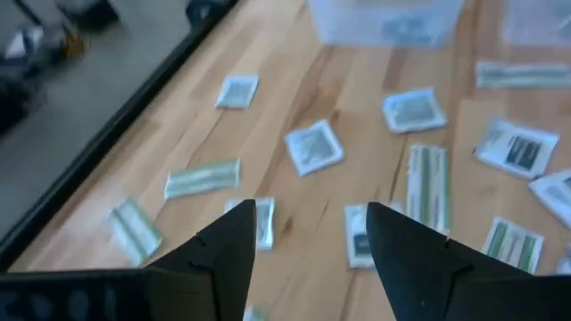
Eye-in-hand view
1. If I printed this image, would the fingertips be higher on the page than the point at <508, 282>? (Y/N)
Y.
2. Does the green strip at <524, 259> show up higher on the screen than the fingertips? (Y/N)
N.
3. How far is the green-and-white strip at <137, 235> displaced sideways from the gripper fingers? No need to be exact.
From here, 17 centimetres to the left.
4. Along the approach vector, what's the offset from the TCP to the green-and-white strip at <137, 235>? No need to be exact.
The green-and-white strip at <137, 235> is 16 centimetres ahead.
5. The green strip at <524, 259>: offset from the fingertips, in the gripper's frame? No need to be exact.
Move the gripper 17 centimetres to the right, 9 centimetres down and 8 centimetres forward.
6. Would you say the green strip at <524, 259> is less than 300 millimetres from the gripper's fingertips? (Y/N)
Y
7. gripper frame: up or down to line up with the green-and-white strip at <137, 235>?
Move the gripper down.
